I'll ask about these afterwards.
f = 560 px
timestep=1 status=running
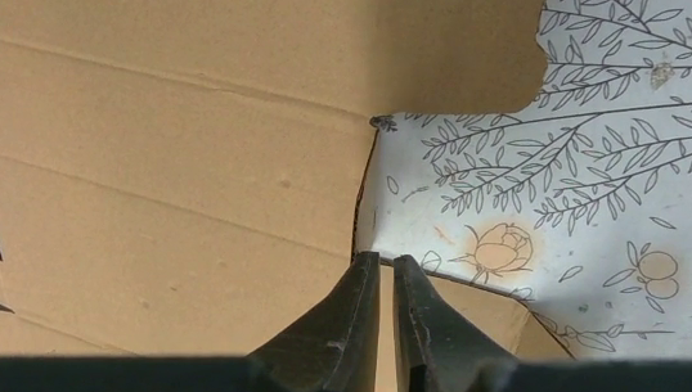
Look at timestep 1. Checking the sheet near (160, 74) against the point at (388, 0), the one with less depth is the point at (388, 0).
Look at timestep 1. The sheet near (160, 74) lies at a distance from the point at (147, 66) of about 0.5 cm.
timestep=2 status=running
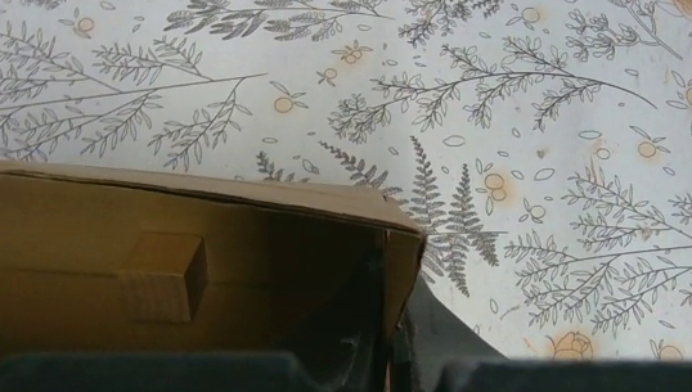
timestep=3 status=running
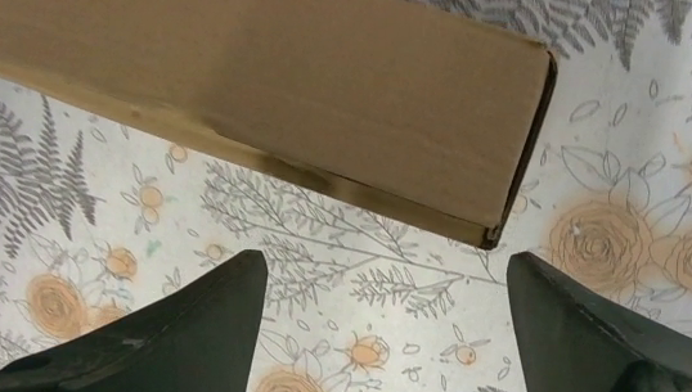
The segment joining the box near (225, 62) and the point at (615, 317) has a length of 9.7 cm.
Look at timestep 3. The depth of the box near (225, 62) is 12.9 cm.
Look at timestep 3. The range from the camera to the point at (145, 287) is 30.2 cm.
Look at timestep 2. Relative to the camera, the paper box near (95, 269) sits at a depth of 23.7 cm.
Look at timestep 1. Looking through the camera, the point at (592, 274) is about 16.2 cm away.
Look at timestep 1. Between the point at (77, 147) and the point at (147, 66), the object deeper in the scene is the point at (77, 147).
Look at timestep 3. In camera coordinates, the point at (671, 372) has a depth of 6.7 cm.
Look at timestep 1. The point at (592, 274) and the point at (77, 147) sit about 18.9 cm from each other.
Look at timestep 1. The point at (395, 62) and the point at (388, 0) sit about 1.7 cm from each other.
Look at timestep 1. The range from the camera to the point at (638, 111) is 13.7 cm.
